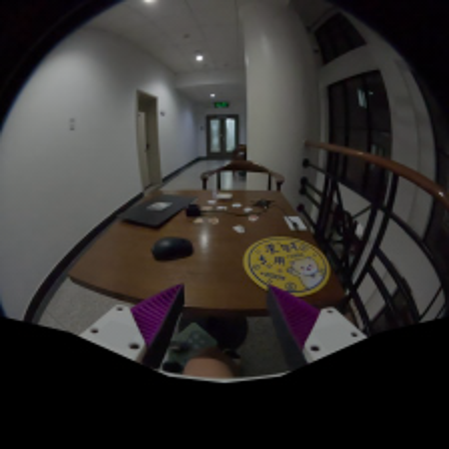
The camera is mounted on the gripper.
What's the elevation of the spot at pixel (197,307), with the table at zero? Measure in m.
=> 0.000 m.
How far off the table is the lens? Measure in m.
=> 0.275 m.
